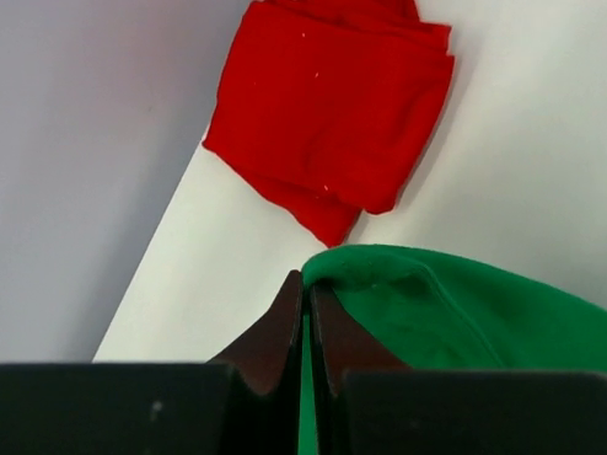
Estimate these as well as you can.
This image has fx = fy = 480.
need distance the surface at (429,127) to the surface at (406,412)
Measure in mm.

Around 388 millimetres

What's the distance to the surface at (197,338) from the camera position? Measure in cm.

Around 51.8 centimetres

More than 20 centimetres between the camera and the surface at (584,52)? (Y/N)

Y

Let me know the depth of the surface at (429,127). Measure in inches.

Around 15.6 inches

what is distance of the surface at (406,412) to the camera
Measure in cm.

Around 3.2 centimetres

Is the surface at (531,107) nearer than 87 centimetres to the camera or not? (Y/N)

Y

